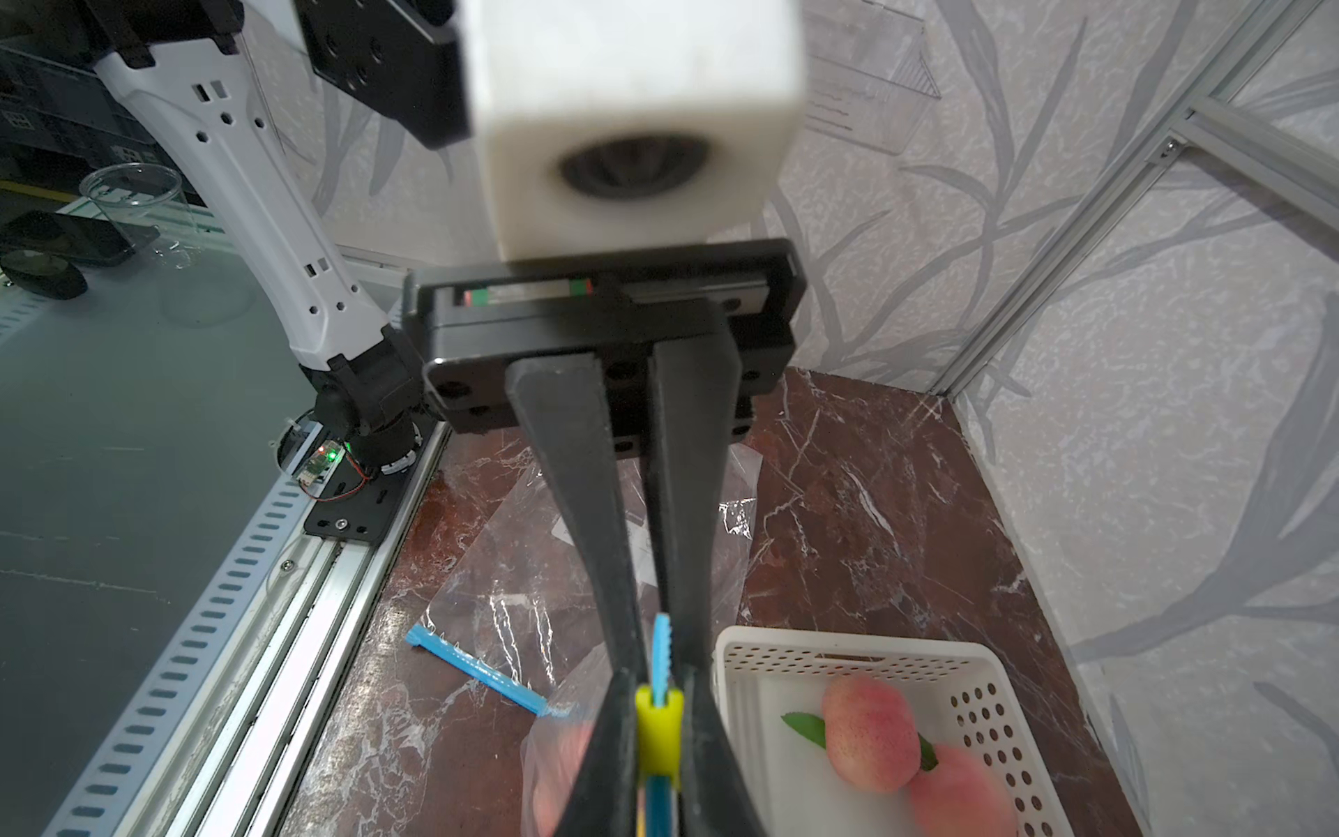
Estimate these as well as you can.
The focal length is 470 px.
[request] How wide do my fingers need to spread to hold the peach seen at column 867, row 710? Measure in millimetres. Reply in plain English.
[reply] Looks like 69 mm.
